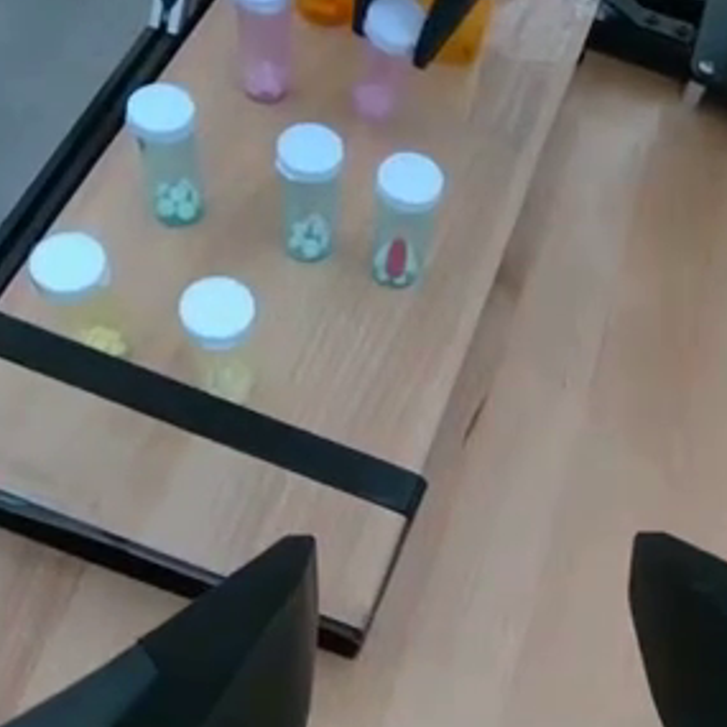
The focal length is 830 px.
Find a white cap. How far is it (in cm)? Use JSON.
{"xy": [218, 299], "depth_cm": 29.8}
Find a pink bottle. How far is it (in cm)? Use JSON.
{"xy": [274, 42], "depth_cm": 39.3}
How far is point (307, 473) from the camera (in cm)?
19.6
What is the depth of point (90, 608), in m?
0.352
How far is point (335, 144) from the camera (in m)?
0.336
